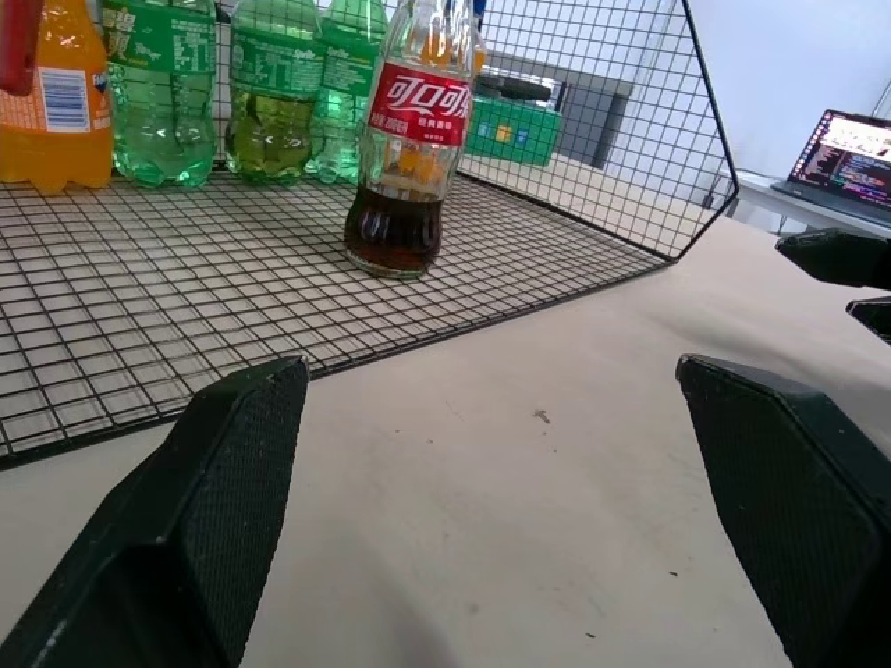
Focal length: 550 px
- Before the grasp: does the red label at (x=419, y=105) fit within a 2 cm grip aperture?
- No.
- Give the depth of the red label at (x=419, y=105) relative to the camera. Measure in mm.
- 278 mm.
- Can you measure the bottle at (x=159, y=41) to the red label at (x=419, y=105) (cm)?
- 15.9 cm.
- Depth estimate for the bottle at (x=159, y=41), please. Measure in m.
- 0.307 m.
